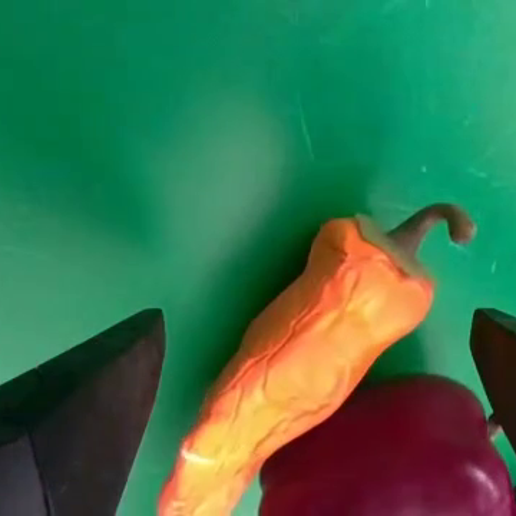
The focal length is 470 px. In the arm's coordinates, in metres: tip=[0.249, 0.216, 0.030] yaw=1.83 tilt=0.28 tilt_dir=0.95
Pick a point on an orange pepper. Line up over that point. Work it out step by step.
Orange pepper: pixel (317, 344)
Going straight down, the gripper lands at: (316, 300)
Gap right in the picture: about 0.000 m
Gap up in the picture: about -0.011 m
Picture right, in the arm's axes = (cos(yaw), sin(yaw)) = (cos(1.83), sin(1.83)) = (-0.256, 0.967)
Picture up, in the arm's axes = (-sin(yaw), cos(yaw)) = (-0.967, -0.256)
Move = gap right * picture right + gap up * picture up = 0.000 * (-0.256, 0.967) + (-0.011) * (-0.967, -0.256) = (0.011, 0.003) m
Goal = tip + move = (0.249, 0.216) + (0.011, 0.003) = (0.260, 0.219) m
Length of the move = sqrt(0.011^2 + 0.003^2) = 0.011 m
Lined up before the move (within 0.02 m)? 0.011 < 0.02, so yes
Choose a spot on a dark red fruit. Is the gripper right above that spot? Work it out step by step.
Dark red fruit: pixel (381, 457)
Going straight down, the gripper lands at: (316, 300)
Gap right in the picture: about 0.018 m
Gap up in the picture: about -0.049 m
Picture right, in the arm's axes = (cos(yaw), sin(yaw)) = (cos(1.83), sin(1.83)) = (-0.256, 0.967)
Picture up, in the arm's axes = (-sin(yaw), cos(yaw)) = (-0.967, -0.256)
Move = gap right * picture right + gap up * picture up = 0.018 * (-0.256, 0.967) + (-0.049) * (-0.967, -0.256) = (0.043, 0.030) m
Goal = tip + move = (0.249, 0.216) + (0.043, 0.030) = (0.292, 0.246) m
Length of the move = sqrt(0.043^2 + 0.030^2) = 0.052 m
Lined up (within 0.02 m)? 0.052 >= 0.02, so no
